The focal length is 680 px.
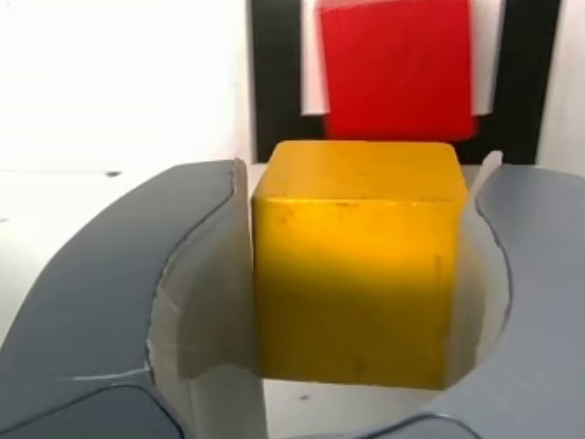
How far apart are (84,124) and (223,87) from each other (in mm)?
53

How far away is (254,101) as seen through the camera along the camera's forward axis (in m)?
0.23

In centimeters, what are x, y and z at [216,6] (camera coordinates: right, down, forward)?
(-2.5, -6.9, 21.9)

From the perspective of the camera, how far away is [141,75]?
0.755 feet

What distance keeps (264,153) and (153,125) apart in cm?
4.0

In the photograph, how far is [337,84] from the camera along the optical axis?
7.24 inches

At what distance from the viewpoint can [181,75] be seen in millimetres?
229

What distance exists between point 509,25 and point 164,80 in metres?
0.11

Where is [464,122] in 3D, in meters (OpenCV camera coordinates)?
(0.046, -0.026, 0.186)

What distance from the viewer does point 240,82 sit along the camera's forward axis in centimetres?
22.9

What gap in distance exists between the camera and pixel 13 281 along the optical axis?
0.27 metres

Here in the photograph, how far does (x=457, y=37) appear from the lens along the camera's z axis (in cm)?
17.7

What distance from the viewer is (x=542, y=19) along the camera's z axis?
0.21 metres

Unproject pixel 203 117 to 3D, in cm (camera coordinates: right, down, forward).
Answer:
(-3.1, -3.6, 23.5)

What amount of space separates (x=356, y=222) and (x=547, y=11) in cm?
13.2

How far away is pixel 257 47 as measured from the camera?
22.3 cm

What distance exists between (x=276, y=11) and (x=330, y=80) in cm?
4.8
